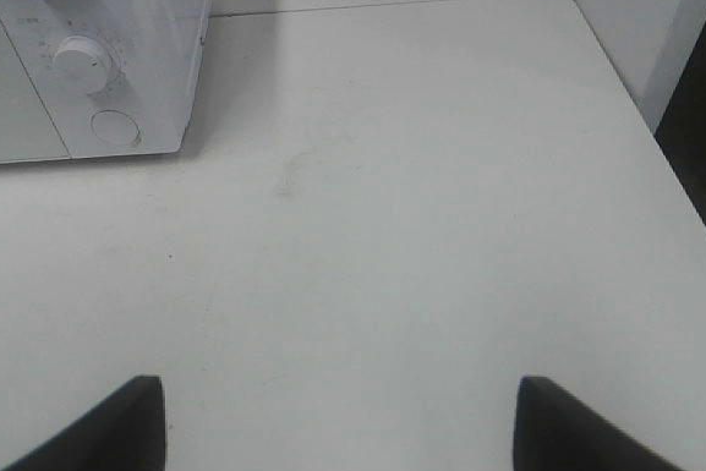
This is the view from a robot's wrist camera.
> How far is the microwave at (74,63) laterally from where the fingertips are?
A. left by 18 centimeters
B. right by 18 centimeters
A. left by 18 centimeters
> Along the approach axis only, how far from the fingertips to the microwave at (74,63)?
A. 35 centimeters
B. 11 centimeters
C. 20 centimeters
A. 35 centimeters
